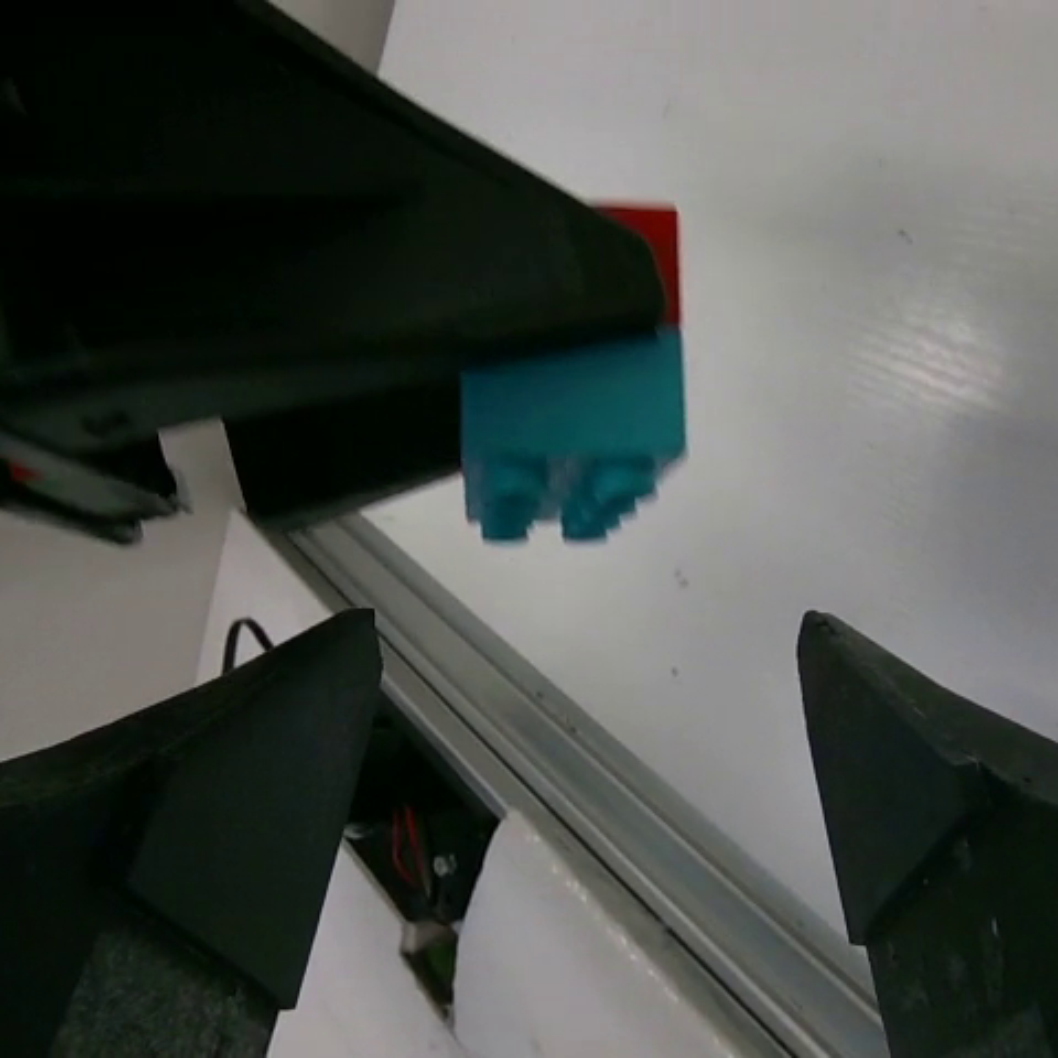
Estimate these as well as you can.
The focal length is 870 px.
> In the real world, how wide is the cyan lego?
0.031 m
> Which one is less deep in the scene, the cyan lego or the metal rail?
the cyan lego
